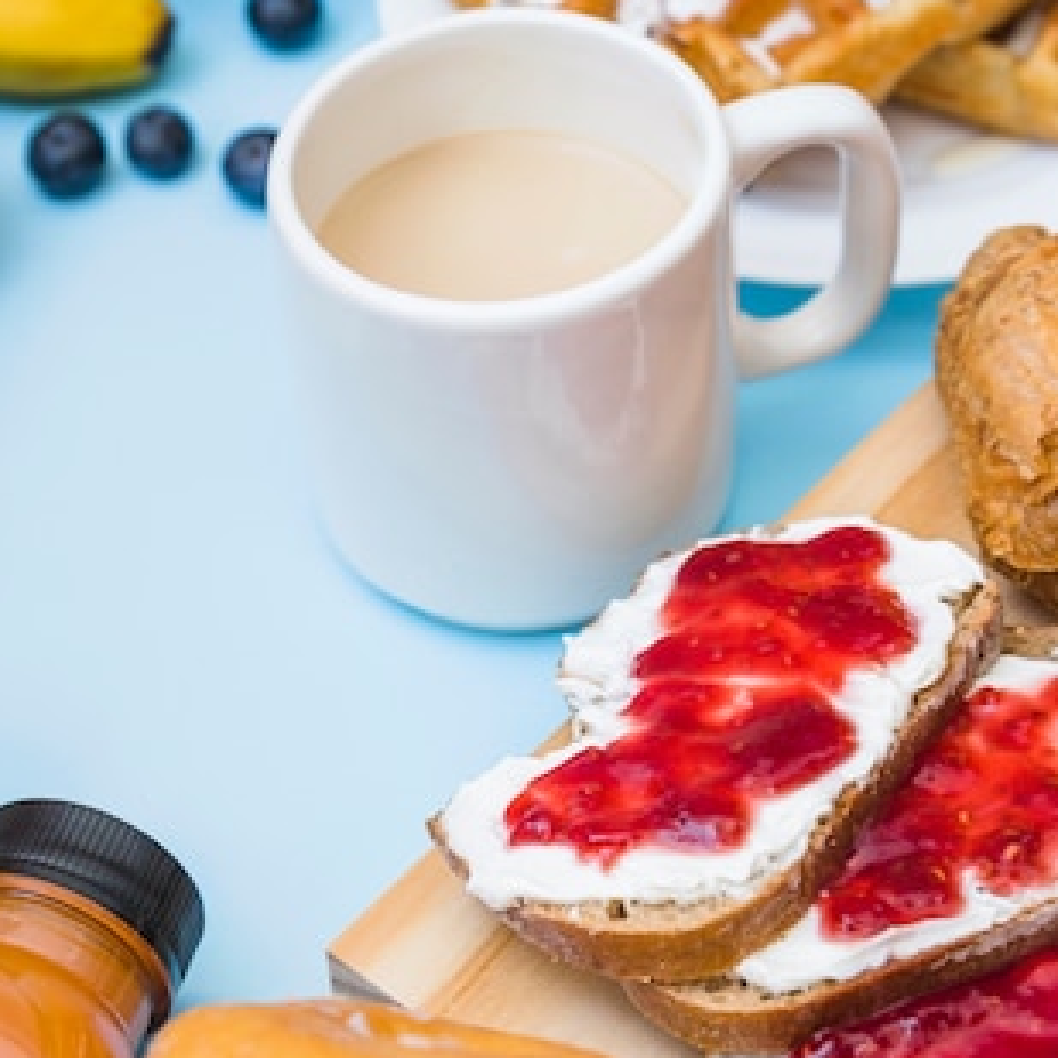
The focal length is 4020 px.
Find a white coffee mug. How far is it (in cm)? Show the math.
Position in the image: (556, 371)
Edge pixels: (371, 576), (707, 90)
Apparent size = √((707 - 371)² + (576 - 90)²) = 591 px
Physical size ≈ 10.8 cm
Depth = focal length × physical size / apparent size = 4020 × 10.8 / 591 = 73.5 cm
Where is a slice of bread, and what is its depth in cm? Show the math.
Position in the image: (724, 717)
Edge pixels: (511, 922), (956, 546)
Apparent size = √((956 - 511)² + (922 - 546)²) = 583 px
Physical size ≈ 9.7 cm
Depth = focal length × physical size / apparent size = 4020 × 9.7 / 583 = 66.9 cm
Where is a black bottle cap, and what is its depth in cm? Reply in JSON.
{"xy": [94, 871], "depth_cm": 67.6}
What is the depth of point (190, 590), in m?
0.790
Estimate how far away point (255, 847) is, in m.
0.744
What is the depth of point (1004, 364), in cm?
71.6
